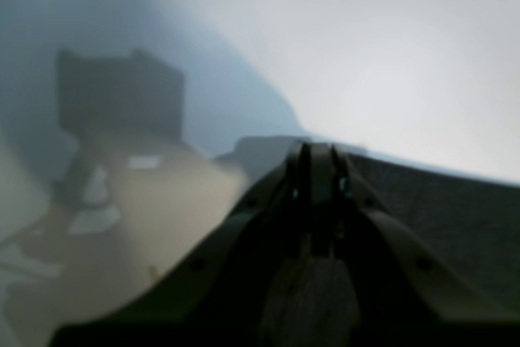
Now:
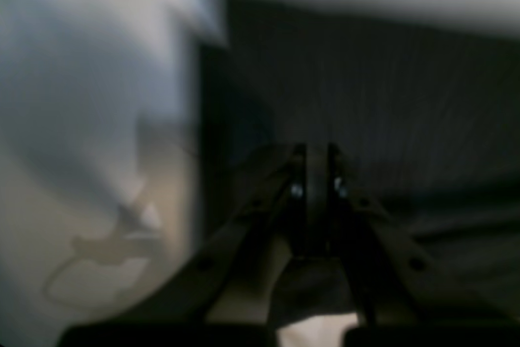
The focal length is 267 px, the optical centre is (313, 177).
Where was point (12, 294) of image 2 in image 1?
out of view
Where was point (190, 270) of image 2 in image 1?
on the gripper
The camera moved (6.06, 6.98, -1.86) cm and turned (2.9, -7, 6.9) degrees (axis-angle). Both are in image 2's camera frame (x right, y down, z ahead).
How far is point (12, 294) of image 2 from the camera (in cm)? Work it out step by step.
Match in image 1: out of view, so can't triangulate
Depth by eye ≈ 19.0 cm
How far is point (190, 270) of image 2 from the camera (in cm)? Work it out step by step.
Match in image 1: it moves with the camera, so can't triangulate
Depth by eye ≈ 6.1 cm
